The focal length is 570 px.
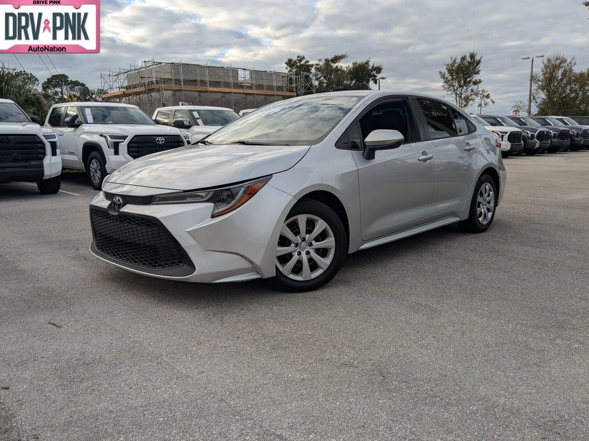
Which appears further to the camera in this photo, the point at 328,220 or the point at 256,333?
the point at 328,220

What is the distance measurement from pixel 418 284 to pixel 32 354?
2.89 meters

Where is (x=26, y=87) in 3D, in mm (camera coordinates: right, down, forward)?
(-8264, -4117, 17531)

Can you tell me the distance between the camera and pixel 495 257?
5.50 m

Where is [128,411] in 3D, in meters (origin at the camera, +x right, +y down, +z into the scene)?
(-0.78, 0.90, 2.67)

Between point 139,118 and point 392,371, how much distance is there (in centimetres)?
1085

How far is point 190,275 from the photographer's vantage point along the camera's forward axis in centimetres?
398

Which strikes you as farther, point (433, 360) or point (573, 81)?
point (573, 81)

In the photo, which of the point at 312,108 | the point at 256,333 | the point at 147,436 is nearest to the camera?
the point at 147,436

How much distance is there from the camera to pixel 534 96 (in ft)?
152

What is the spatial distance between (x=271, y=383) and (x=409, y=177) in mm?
2897

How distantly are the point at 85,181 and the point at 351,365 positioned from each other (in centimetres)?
1179

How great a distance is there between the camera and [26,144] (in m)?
10.0

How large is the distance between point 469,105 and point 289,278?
41633 millimetres

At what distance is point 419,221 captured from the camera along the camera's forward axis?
5542mm

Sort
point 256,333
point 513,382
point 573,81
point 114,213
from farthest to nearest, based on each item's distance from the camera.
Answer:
point 573,81 → point 114,213 → point 256,333 → point 513,382

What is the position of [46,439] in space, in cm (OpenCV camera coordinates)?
(-106, 94, 244)

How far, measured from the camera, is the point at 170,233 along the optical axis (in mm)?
3955

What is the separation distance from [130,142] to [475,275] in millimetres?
8125

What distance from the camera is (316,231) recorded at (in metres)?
4.37

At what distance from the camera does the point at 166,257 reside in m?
4.07

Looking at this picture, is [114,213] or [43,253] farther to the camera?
[43,253]

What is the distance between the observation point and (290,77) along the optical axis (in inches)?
2293
